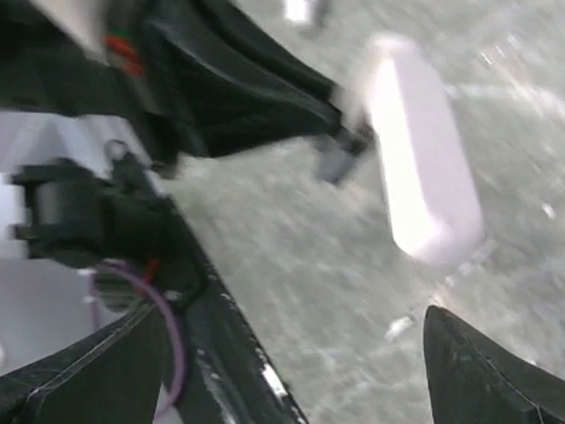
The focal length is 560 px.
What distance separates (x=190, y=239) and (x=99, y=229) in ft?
0.317

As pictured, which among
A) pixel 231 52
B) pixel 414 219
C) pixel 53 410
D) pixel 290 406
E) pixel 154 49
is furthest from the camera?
pixel 290 406

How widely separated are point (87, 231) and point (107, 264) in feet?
0.382

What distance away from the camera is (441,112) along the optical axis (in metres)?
0.218

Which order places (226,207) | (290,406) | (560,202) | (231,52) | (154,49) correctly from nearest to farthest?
(154,49) → (231,52) → (560,202) → (290,406) → (226,207)

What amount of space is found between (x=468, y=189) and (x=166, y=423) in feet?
1.499

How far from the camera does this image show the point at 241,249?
53.2cm

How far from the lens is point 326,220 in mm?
481

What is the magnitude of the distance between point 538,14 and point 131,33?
30.8cm

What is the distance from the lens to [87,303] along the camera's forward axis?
655mm

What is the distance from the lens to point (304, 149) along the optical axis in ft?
1.658

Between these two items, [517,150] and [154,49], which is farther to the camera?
[517,150]

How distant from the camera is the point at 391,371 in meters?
0.424

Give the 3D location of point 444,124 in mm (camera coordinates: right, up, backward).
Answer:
(62, 33, -213)

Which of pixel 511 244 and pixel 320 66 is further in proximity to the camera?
pixel 320 66

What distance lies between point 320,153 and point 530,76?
0.611 feet

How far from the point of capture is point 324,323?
1.532 feet

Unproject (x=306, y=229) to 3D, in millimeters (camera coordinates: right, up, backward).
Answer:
(21, -15, -491)

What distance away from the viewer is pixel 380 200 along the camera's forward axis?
0.453 m

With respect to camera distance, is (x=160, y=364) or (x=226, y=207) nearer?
(x=160, y=364)

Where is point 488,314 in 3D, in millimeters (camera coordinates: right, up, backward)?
(146, -73, -387)

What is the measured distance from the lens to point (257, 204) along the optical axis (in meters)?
0.529

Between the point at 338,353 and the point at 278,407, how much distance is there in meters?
0.078
